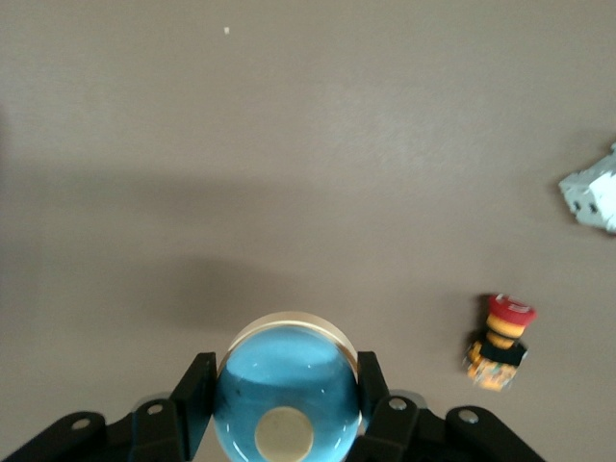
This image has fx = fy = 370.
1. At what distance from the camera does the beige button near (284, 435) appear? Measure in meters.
0.126 meters
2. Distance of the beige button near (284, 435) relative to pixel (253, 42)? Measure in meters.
0.275 meters
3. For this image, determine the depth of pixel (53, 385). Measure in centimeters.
33.7 centimeters
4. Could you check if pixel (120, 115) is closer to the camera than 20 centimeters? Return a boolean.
false
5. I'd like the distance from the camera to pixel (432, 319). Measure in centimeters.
33.6 centimeters
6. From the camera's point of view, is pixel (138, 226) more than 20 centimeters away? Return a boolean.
true
